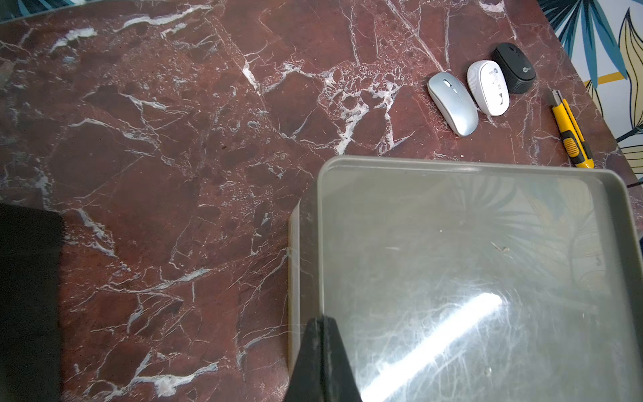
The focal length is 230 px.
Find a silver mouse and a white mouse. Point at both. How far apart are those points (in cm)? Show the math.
Silver mouse: pixel (447, 91), depth ≈ 37.5 cm
White mouse: pixel (485, 78), depth ≈ 39.0 cm
Difference across the image ≈ 7.9 cm
Depth difference = 39.0 − 37.5 = 1.5 cm
Straight-line distance = √(difference across the image² + depth difference²) = √(7.9² + 1.5²) = 8.0 cm
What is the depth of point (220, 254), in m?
0.288
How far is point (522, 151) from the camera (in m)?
0.421
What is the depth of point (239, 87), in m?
0.326
